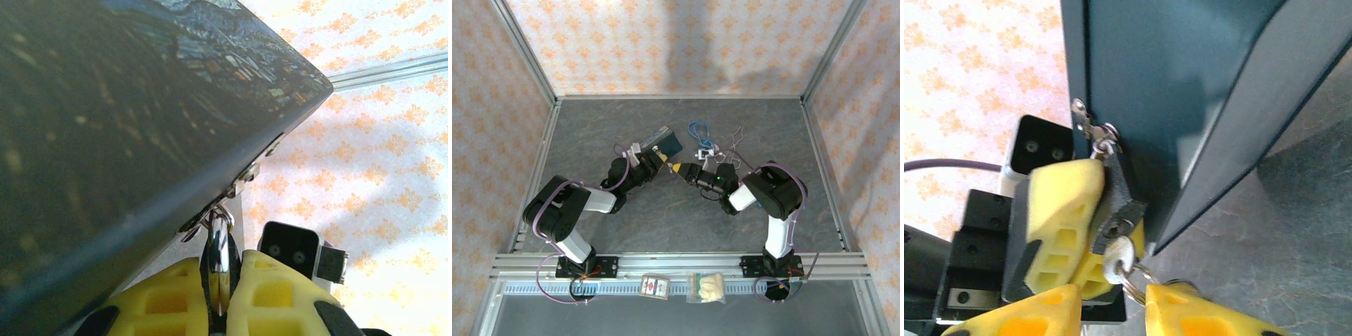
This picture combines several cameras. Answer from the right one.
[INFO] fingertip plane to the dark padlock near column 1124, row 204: 2.6 cm
